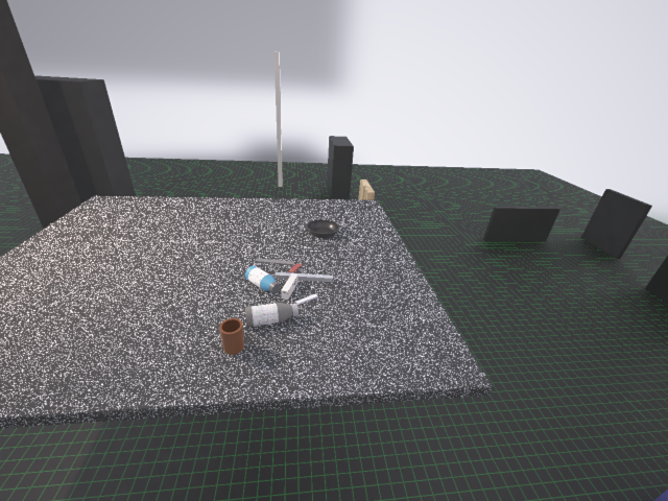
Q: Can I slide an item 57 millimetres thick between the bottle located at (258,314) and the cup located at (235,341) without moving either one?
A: No.
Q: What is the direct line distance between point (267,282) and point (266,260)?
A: 166 millimetres.
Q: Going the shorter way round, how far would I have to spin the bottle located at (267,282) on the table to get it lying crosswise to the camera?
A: 40 degrees.
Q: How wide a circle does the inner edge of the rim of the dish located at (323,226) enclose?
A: 114 millimetres.
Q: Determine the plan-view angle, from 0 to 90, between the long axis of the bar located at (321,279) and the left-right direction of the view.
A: 1 degree.
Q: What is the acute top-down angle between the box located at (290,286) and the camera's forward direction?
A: 11 degrees.
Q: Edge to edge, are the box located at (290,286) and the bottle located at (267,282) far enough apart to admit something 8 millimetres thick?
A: Yes.
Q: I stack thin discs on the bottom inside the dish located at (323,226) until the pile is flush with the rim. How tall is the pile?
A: 25 millimetres.
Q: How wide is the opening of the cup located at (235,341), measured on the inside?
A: 38 millimetres.
